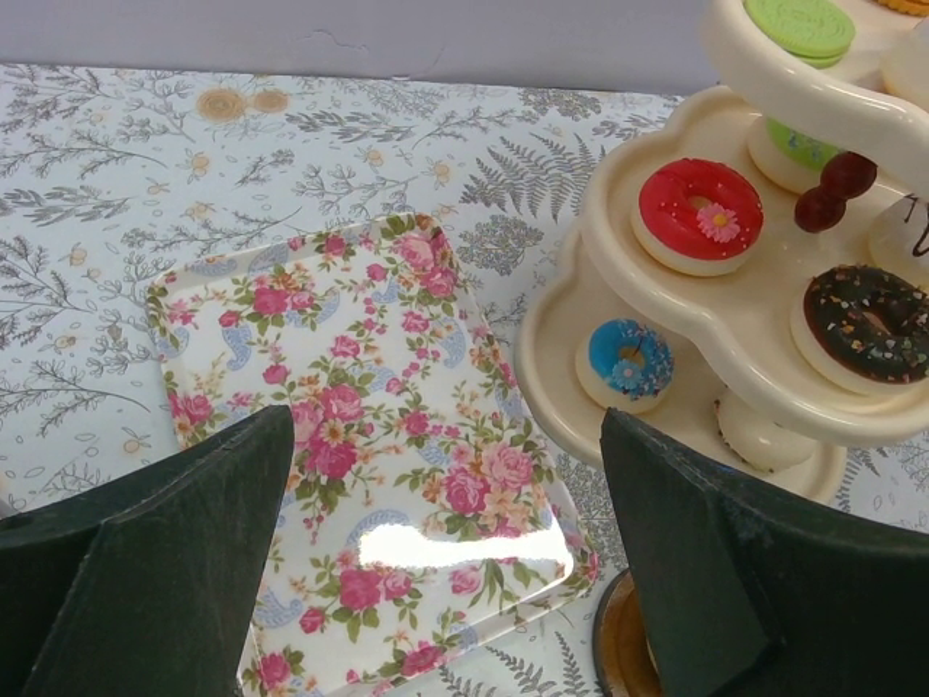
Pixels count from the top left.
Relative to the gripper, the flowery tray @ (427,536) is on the left.
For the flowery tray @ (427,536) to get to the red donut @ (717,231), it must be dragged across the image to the right.
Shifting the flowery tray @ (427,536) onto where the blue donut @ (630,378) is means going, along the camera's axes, 5 in to the right, 4 in up and 1 in forward.
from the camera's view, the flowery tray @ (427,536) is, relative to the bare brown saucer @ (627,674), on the left.
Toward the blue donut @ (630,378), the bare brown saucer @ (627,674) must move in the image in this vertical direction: up.
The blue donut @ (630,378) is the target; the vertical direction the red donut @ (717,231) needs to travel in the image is down.
